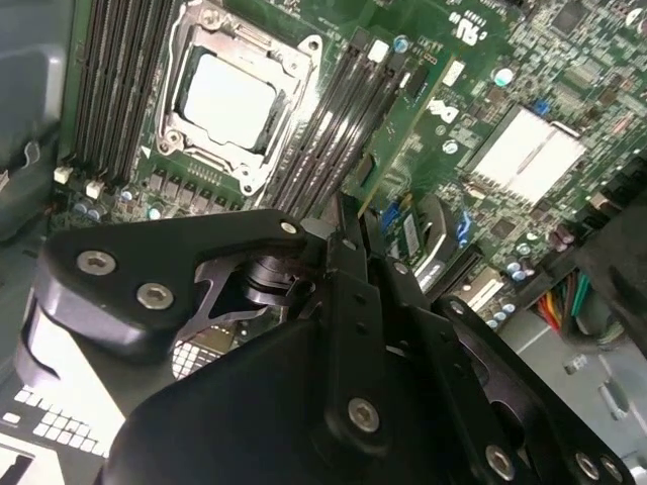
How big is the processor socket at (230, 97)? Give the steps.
Physical size ≈ 8.2 cm
Endpoints: (210, 165), (253, 25)
Apparent size = √((253 - 210)² + (165 - 25)²) = 146 px
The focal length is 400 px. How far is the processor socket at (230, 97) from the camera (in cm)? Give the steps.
Distance = focal length × physical size / apparent size = 400 × 8.2 / 146 = 22.5 cm
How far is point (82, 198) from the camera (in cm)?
27.0
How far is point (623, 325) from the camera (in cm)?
18.9
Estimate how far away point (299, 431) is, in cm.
6.4
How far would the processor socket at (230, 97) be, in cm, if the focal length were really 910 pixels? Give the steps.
Distance = focal length × physical size / apparent size = 910 × 8.2 / 146 = 51.1 cm
